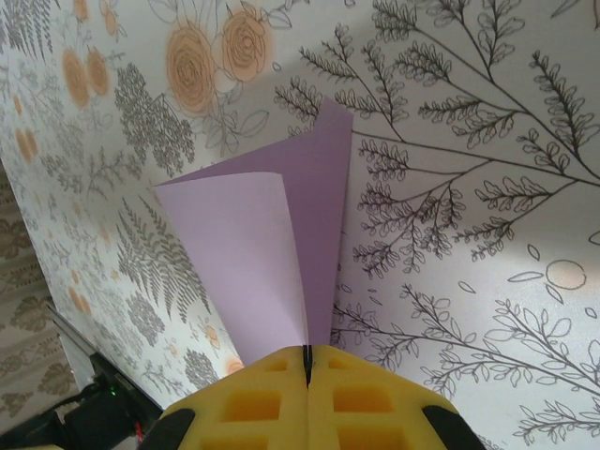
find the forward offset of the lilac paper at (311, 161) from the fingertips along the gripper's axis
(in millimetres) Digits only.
50
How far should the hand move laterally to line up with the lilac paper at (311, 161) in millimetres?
2 to the right
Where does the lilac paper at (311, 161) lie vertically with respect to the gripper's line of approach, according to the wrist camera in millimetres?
39 up
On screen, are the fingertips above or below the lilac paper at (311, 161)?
below
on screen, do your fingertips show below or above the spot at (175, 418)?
above
